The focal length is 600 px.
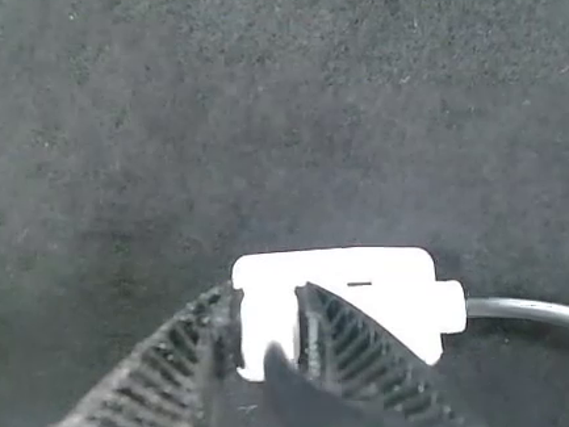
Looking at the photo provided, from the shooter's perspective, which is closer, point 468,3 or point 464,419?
point 464,419

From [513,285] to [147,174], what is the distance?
10.2 centimetres

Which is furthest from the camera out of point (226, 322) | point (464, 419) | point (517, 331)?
point (517, 331)

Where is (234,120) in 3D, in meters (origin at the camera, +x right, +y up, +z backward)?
(-0.013, 0.025, -0.163)

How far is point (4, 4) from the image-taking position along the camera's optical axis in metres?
0.17

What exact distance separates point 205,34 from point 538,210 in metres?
0.10

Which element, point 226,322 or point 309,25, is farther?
point 309,25

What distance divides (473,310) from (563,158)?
0.05 meters

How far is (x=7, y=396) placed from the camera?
164 mm

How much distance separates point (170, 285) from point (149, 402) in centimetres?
6.8

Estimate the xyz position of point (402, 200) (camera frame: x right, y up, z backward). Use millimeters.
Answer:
(31, 4, -157)

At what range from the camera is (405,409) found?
0.09 m

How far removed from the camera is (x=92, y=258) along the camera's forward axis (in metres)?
0.16

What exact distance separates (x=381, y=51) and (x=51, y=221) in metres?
0.10

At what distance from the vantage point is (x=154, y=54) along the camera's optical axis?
0.17 meters

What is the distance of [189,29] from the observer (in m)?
0.17

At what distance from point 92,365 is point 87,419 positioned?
0.07m

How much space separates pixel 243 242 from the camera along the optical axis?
16.0cm

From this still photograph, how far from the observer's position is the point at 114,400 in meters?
0.10

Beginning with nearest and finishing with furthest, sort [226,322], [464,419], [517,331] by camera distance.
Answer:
[464,419] → [226,322] → [517,331]

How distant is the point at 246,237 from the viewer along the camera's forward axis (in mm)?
160

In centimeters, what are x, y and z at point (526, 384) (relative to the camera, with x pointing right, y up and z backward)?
(6.2, -4.4, -15.1)

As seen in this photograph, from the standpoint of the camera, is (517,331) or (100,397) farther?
(517,331)
